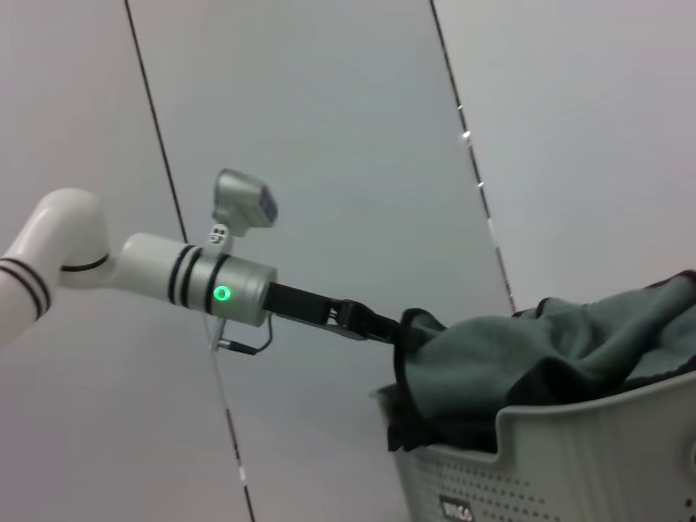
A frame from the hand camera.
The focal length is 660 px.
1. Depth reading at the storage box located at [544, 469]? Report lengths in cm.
44.0 cm
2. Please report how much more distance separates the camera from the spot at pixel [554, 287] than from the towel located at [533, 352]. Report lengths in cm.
31.8 cm
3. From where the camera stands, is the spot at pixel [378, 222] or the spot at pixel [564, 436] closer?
The spot at pixel [564, 436]
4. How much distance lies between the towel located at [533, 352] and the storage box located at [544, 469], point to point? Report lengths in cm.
9.3 cm
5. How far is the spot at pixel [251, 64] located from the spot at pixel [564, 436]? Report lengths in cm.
62.3 cm
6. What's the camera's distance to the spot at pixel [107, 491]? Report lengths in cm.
75.8 cm
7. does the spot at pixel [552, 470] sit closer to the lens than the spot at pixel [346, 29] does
Yes
